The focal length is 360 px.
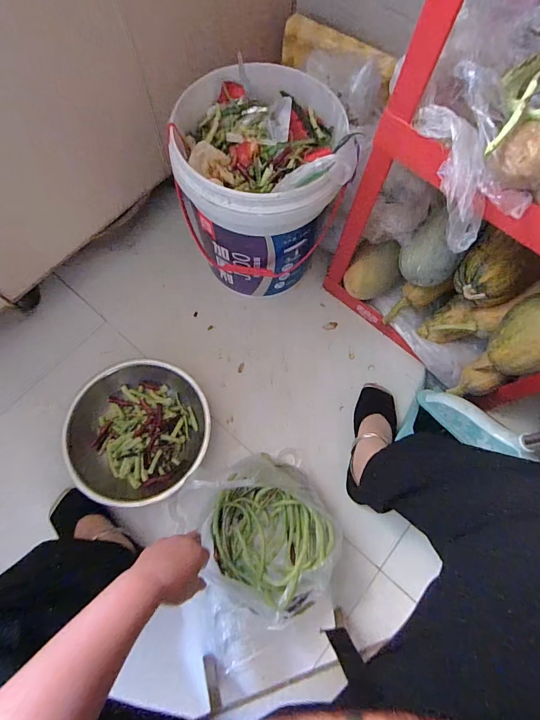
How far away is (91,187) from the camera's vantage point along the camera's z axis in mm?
746

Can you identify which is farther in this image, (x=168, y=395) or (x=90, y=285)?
(x=90, y=285)

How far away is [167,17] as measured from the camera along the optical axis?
2.131 feet

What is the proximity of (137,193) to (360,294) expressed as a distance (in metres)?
0.55

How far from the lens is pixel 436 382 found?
81.1 centimetres

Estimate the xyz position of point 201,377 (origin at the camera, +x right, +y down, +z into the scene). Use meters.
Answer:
(-0.154, 0.040, 0.810)

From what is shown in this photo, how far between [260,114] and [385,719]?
2.426 feet

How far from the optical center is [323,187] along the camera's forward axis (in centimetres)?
57.3

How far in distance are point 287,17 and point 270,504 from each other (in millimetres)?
1070

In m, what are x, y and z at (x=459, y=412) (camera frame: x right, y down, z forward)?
(0.335, 0.094, 0.640)

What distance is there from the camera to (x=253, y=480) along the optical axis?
59.8cm

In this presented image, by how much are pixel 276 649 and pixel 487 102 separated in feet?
3.00

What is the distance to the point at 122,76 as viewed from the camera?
67.6 centimetres

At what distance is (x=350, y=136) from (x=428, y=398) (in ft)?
1.56

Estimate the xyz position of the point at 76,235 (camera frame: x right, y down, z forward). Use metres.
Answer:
(-0.409, -0.263, 0.764)

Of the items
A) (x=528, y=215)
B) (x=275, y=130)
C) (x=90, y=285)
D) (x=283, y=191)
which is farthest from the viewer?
(x=90, y=285)

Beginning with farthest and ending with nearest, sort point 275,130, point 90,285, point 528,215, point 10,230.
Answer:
point 90,285
point 10,230
point 275,130
point 528,215

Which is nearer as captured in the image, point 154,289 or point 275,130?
point 275,130

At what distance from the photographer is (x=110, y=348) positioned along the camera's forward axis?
0.86 m

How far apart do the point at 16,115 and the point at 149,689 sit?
1063 millimetres

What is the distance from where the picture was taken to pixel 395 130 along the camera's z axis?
48.7 centimetres

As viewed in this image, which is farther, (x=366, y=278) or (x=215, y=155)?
(x=366, y=278)

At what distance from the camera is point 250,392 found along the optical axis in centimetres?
81.3
